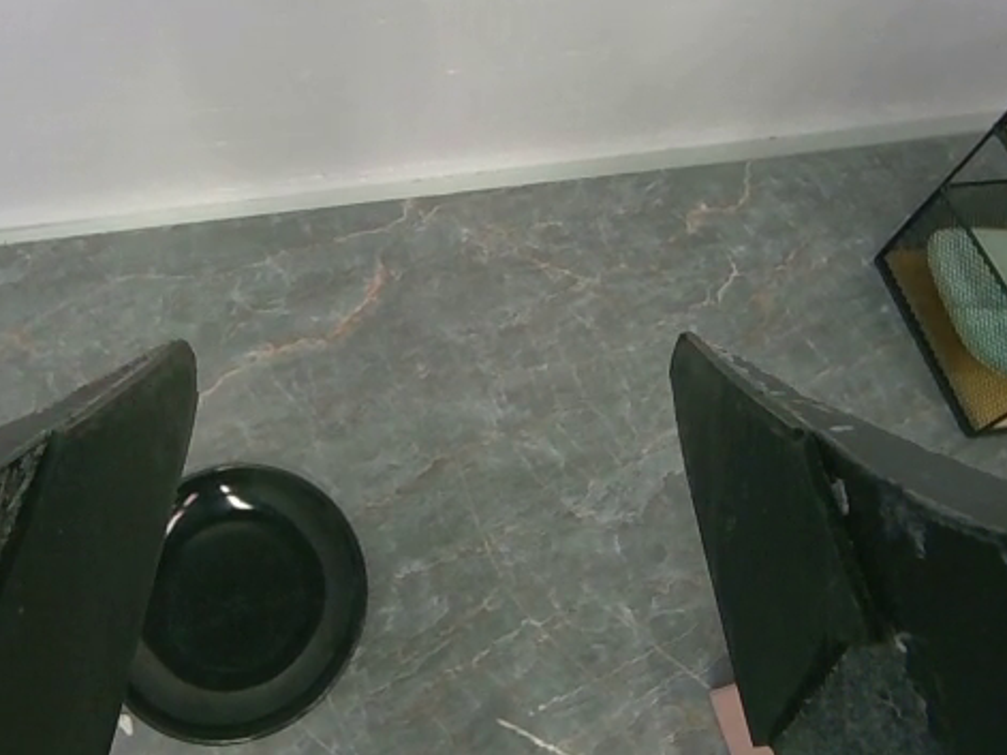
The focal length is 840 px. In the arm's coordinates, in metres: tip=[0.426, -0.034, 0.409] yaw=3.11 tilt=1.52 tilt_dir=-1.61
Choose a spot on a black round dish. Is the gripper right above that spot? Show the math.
Black round dish: at (259, 593)
Going straight down, the gripper lands at: (370, 708)
Gap right in the image ≈ -0.067 m
Gap up in the image ≈ 0.058 m
Image right, in the arm's axes = (cos(yaw), sin(yaw)) = (cos(3.11), sin(3.11)) = (-1.000, 0.032)
Image up, in the arm's axes = (-sin(yaw), cos(yaw)) = (-0.032, -1.000)
Move = gap right · image right + gap up · image up = -0.067 · (-1.000, 0.032) + 0.058 · (-0.032, -1.000) = (0.065, -0.060) m
Goal = tip + move = (0.426, -0.034) + (0.065, -0.060) = (0.491, -0.094) m
Distance to move = √(0.065² + (-0.060)²) = 0.088 m
Lined up (within 0.02 m)? 0.088 ≥ 0.02, so no
